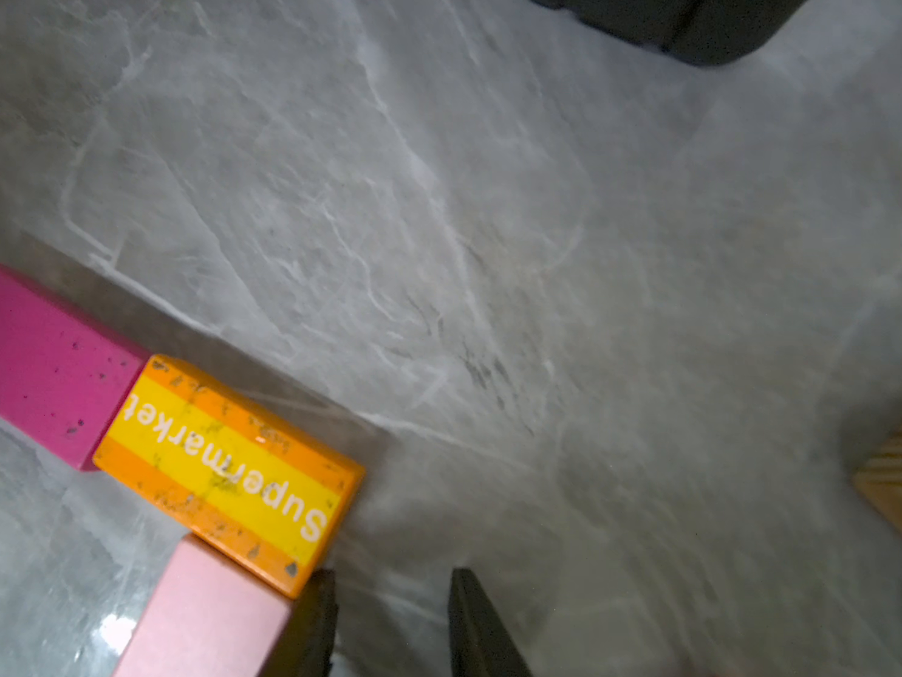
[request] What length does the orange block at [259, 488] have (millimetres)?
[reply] 58 mm.
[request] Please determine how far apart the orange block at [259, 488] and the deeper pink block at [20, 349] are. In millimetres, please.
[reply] 70 mm.
